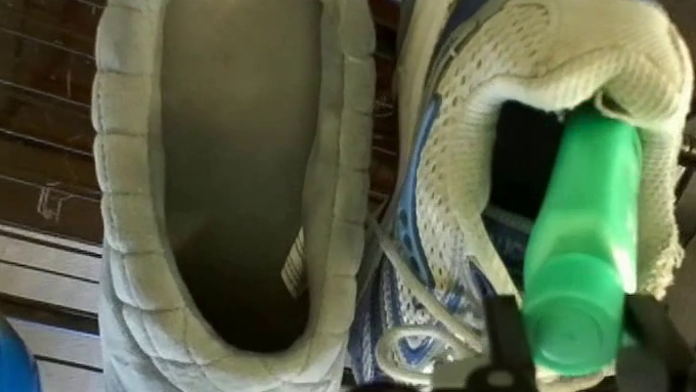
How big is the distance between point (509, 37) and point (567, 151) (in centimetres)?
3.4

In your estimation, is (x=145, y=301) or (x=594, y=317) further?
(x=145, y=301)

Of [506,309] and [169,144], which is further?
[169,144]

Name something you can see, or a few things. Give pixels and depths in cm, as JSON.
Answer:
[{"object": "sneaker", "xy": [565, 34], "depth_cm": 19.1}, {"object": "heel collar", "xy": [649, 92], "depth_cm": 19.2}, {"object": "green bottle", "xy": [588, 200], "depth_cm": 17.5}]

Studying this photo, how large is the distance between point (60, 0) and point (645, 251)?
1.618ft

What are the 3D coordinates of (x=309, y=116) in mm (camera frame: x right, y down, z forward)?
(-13, -28, 273)

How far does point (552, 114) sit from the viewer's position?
230 mm

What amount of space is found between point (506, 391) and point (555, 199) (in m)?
0.073

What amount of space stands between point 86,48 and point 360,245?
0.412 m

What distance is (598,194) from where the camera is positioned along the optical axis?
0.579 ft

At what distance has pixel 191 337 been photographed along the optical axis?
259 millimetres

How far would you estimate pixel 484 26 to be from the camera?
0.206 meters

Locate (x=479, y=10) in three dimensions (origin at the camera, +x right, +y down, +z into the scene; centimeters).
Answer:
(3.7, -5.2, 21.3)

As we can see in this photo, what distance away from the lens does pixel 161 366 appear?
268mm

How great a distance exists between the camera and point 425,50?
249mm

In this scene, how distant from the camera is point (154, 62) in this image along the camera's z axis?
24.8 cm

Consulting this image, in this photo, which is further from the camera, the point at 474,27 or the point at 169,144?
the point at 169,144

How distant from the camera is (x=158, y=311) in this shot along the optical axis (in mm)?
257
